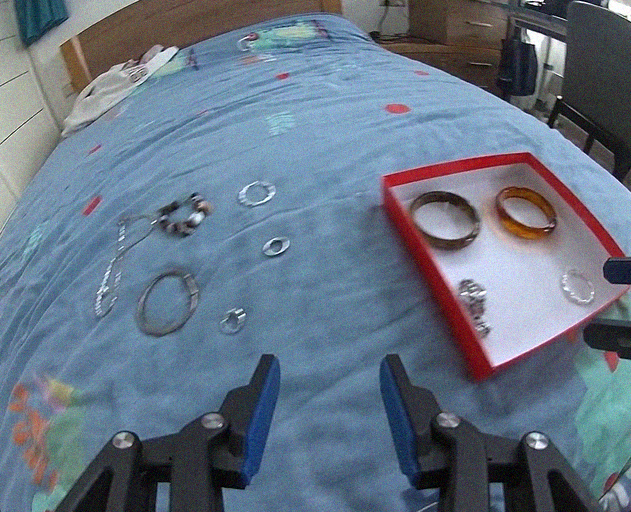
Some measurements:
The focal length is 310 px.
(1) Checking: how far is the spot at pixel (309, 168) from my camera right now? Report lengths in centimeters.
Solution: 37.4 centimeters.
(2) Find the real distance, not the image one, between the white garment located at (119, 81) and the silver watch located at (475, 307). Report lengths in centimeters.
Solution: 148.8 centimeters.
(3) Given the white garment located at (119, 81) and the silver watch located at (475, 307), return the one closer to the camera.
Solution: The silver watch.
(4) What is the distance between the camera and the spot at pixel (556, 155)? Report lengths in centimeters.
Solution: 35.0 centimeters.
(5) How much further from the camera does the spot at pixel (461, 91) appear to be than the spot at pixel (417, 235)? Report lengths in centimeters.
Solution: 31.1 centimeters.
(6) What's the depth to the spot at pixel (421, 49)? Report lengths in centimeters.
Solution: 130.5 centimeters.
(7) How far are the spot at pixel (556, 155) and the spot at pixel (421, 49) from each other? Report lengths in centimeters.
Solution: 135.6 centimeters.
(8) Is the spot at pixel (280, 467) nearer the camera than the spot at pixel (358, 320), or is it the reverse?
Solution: The spot at pixel (280, 467).
